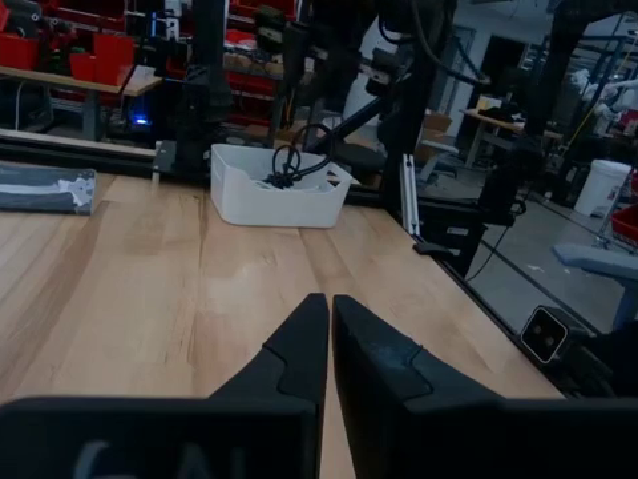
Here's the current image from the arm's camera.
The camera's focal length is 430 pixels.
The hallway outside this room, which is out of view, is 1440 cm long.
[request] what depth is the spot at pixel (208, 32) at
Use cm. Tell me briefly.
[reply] Estimated at 63.4 centimeters.
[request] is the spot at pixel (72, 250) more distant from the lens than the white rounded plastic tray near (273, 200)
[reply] no
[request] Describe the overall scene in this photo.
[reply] A robot gripper with dark fingers points out over a light wooden table in a workshop. A few items rest toward the far side of the table, and black frames and equipment surround it. Shelves with red bins and other work tables are visible in the background.
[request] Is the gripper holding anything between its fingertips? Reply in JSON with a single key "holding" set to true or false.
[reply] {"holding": false}
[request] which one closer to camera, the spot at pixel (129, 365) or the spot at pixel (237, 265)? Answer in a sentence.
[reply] Pretty sure it's the spot at pixel (129, 365).
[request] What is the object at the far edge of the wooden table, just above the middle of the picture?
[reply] A white plastic bin
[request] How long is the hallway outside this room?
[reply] 1440 cm
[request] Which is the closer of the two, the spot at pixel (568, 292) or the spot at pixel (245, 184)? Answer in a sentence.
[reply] The spot at pixel (245, 184) is nearer.
